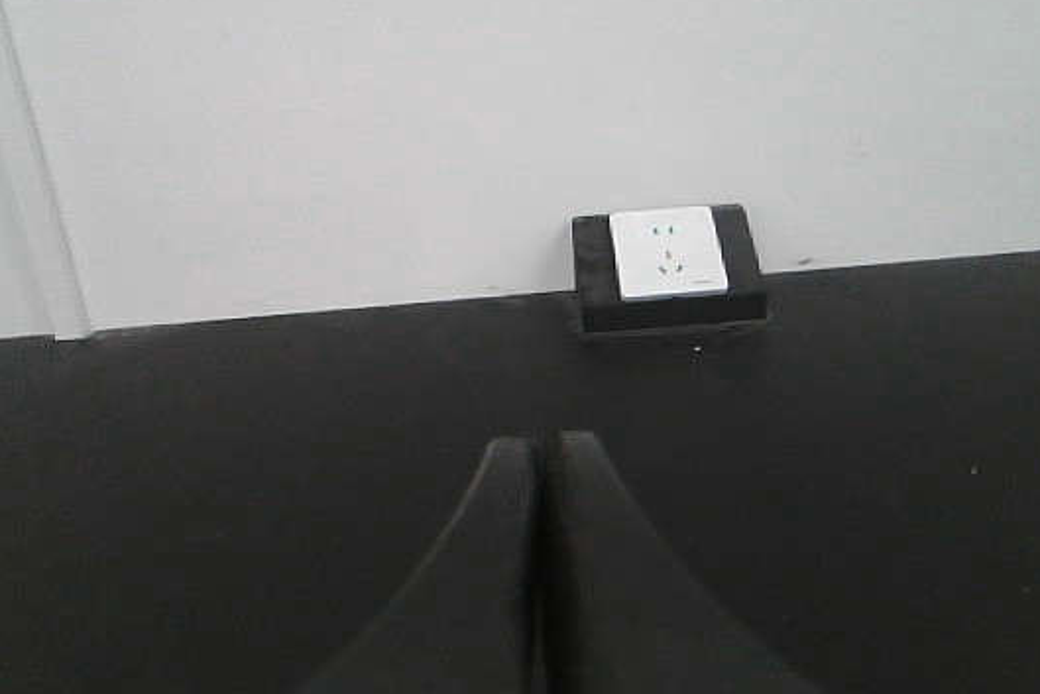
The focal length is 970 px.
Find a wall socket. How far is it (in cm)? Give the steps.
Pixel: (669, 256)
Opposite edges: (617, 258), (720, 248)
Size in the image = sqrt((720 - 617)**2 + (258 - 248)**2) = 103 px
Real size ~ 8.4 cm
Distance from the camera = focal length * real size / size in the image = 970 * 8.4 / 103 = 79.1 cm
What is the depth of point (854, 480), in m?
0.558
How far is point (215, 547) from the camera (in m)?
0.542
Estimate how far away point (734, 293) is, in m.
0.756
